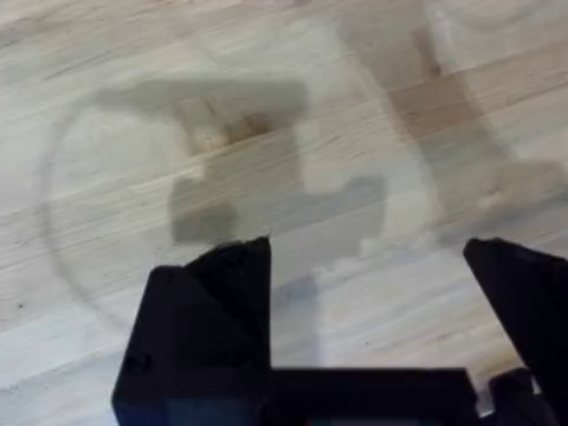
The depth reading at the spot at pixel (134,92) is 35 cm.
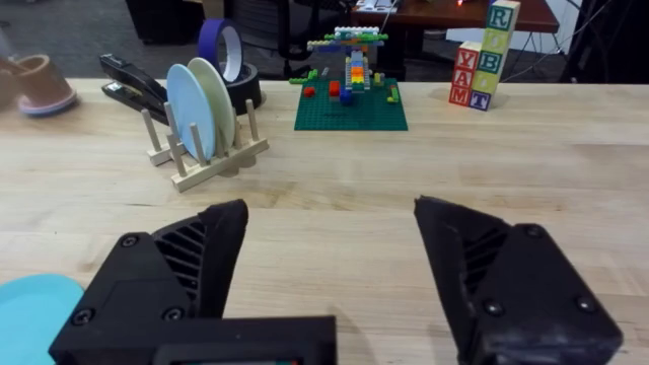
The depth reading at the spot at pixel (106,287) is 12 cm.
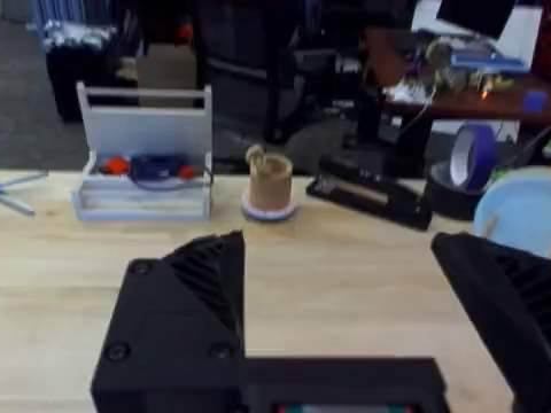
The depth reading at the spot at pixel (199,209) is 59 cm.
